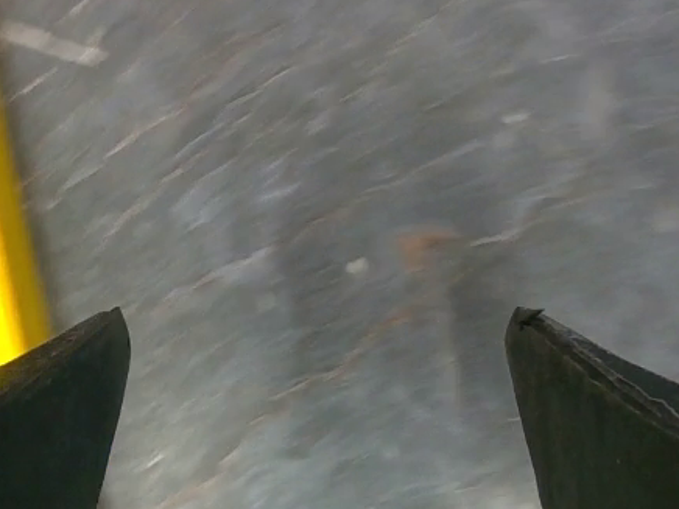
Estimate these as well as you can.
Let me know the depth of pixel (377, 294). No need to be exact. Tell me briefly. Roughly 22 centimetres from the viewpoint.
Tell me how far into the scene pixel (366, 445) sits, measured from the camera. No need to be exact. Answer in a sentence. I'd estimate 22 centimetres.
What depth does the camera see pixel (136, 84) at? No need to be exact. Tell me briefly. Close to 24 centimetres.
